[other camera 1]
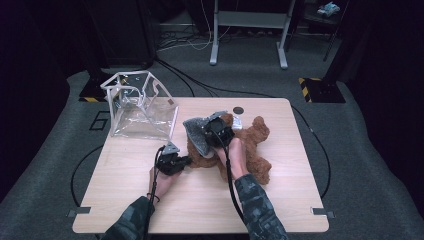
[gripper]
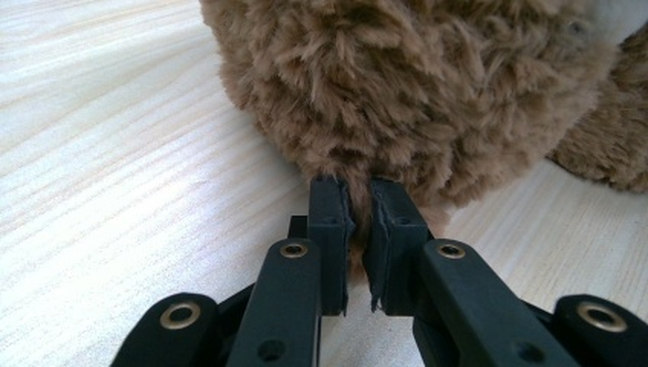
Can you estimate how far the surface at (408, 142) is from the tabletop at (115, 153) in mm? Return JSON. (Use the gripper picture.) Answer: {"answer_mm": 112}
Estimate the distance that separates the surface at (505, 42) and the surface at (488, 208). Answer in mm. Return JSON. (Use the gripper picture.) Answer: {"answer_mm": 85}
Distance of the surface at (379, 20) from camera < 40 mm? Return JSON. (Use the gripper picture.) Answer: {"answer": false}
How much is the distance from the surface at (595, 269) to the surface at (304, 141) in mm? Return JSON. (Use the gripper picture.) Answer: {"answer_mm": 131}
